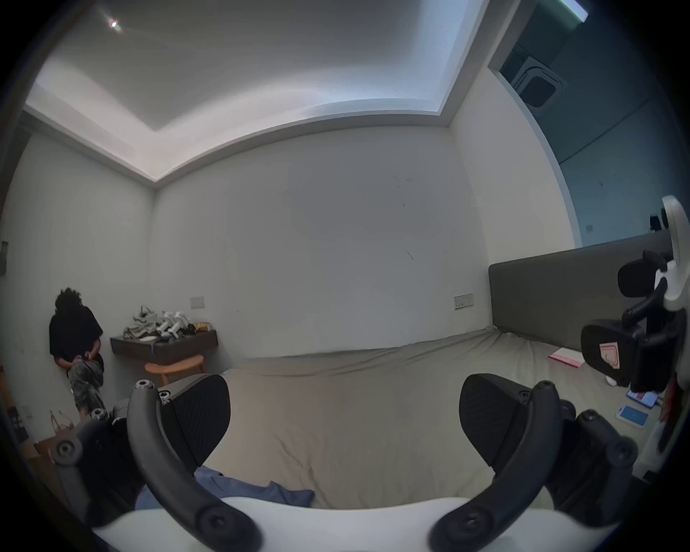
**Question:** Quick one: depth of the spot at 429,222?
**Answer:** 4.7 ft

**Question:** Quick one: depth of the spot at 230,361?
**Answer:** 4.8 ft

**Question:** Quick one: depth of the spot at 446,264?
**Answer:** 4.6 ft

**Question:** Quick one: depth of the spot at 497,191?
**Answer:** 3.7 ft

**Question:** Quick one: depth of the spot at 351,242?
**Answer:** 4.8 ft

**Question:** Quick one: depth of the spot at 454,222?
**Answer:** 4.7 ft

**Question:** how far away is the spot at 197,305 from the camera in this shot
**Answer:** 4.9 ft

